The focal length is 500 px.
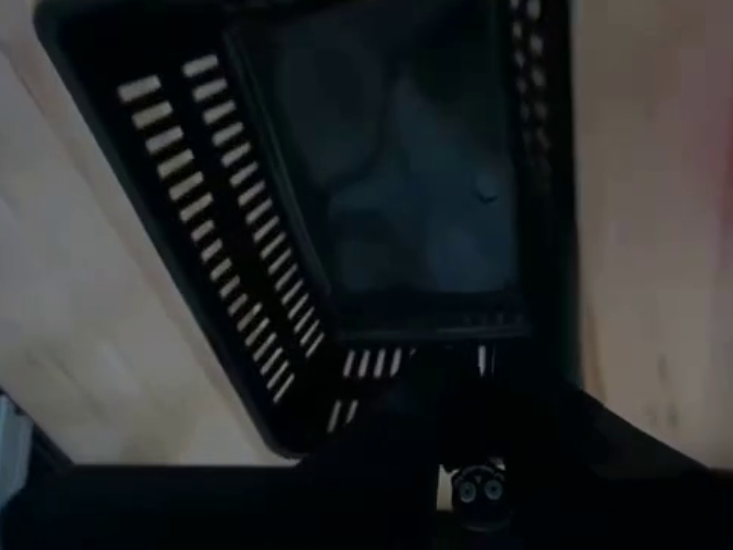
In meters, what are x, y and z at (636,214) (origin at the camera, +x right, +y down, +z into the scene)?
(0.087, -0.019, 0.154)

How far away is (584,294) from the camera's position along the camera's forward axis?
175 millimetres

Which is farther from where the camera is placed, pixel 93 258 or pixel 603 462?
pixel 93 258

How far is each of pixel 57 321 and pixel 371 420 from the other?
0.243m

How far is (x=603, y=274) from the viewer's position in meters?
0.168

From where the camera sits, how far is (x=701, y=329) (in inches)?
6.71

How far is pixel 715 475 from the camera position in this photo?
3.4 centimetres

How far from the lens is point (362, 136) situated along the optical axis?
6.38 inches

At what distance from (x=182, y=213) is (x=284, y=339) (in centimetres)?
6.0

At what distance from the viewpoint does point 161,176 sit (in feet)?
0.436

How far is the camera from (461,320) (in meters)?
0.191

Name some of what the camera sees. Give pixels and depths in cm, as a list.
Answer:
- small black trinket (474, 488): 9.0 cm

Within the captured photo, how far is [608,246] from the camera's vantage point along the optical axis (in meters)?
0.162

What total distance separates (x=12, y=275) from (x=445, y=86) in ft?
0.724

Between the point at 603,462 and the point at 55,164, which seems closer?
the point at 603,462

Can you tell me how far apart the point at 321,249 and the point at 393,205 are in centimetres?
3.5

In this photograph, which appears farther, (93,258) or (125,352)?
(125,352)

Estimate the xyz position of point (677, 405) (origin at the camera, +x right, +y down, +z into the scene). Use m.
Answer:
(0.127, 0.053, 0.192)
